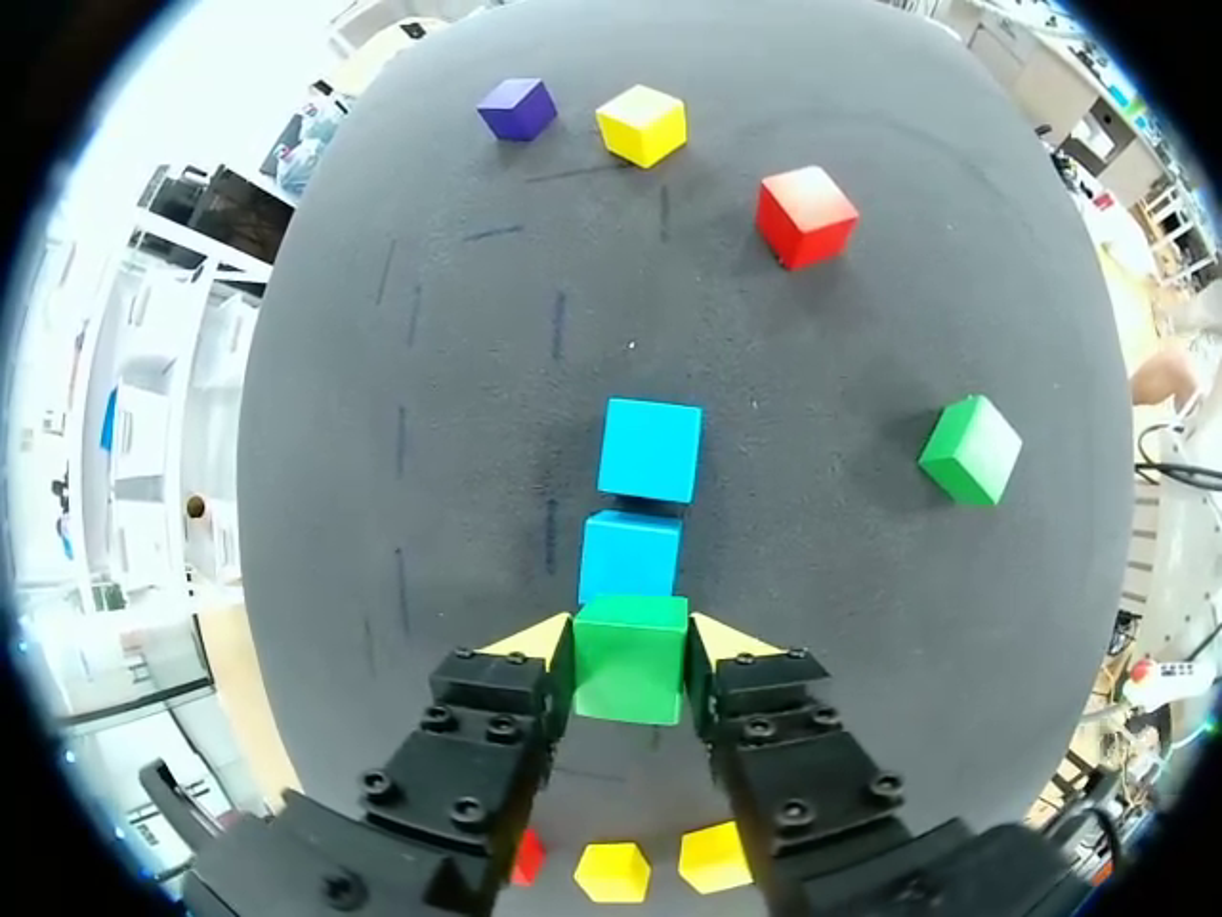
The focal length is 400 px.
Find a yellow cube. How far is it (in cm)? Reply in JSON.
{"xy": [642, 123], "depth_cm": 12.9}
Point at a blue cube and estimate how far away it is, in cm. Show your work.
Position in the image: (652, 438)
Endpoints: (644, 498), (656, 401)
Size in pixels = √((656 − 644)² + (498 − 401)²) = 98 px
Actual size ≈ 3.0 cm
Distance = focal length × actual size ÷ size in pixels = 400 × 3.0 ÷ 98 = 12.2 cm
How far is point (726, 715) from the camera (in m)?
0.066
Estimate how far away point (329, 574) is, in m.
0.184
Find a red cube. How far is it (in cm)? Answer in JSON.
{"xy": [804, 214], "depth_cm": 11.7}
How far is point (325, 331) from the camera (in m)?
0.193
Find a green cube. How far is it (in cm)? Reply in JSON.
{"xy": [631, 639], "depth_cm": 9.5}
